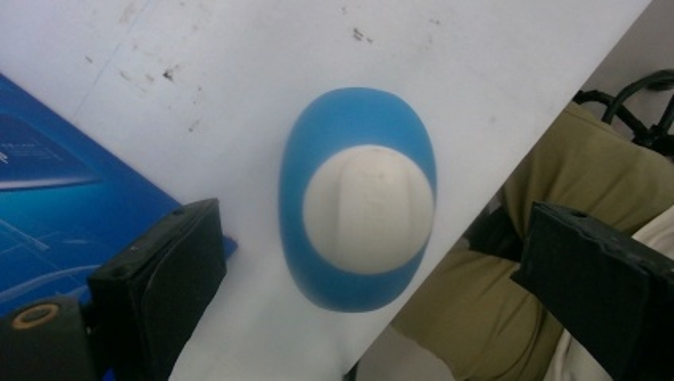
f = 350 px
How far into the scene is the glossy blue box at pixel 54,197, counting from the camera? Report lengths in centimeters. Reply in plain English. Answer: Relative to the camera, the glossy blue box at pixel 54,197 sits at a depth of 17.5 cm.
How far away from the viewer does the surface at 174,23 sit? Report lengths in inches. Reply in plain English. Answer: Measured from the camera, the surface at 174,23 is 9.9 in away.
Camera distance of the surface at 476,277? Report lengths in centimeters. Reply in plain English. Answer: Looking through the camera, the surface at 476,277 is about 44.2 cm away.
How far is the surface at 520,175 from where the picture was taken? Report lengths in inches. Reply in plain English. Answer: Along the camera's viewing axis, the surface at 520,175 is 17.0 in out.
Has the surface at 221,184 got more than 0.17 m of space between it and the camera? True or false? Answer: true
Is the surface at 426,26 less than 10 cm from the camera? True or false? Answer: false
